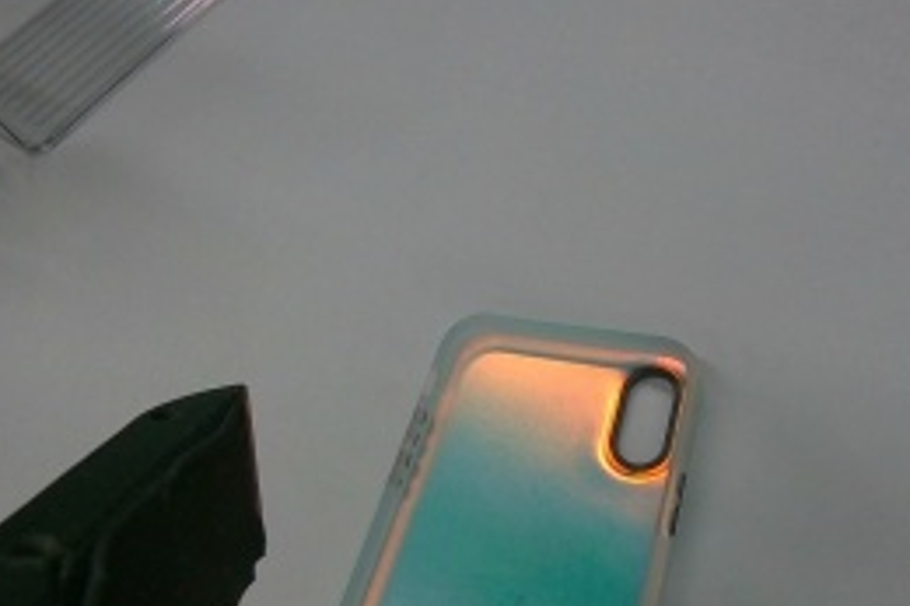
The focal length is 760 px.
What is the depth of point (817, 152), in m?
0.233
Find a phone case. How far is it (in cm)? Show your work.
Position in the image: (523, 583)
Opposite edges: (364, 541), (654, 605)
Size in the image = sqrt((654 - 364)**2 + (605 - 541)**2) = 297 px
Actual size ~ 7.6 cm
Distance from the camera = focal length * actual size / size in the image = 760 * 7.6 / 297 = 19.4 cm
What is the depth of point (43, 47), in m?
0.359
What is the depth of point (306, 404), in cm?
22.6
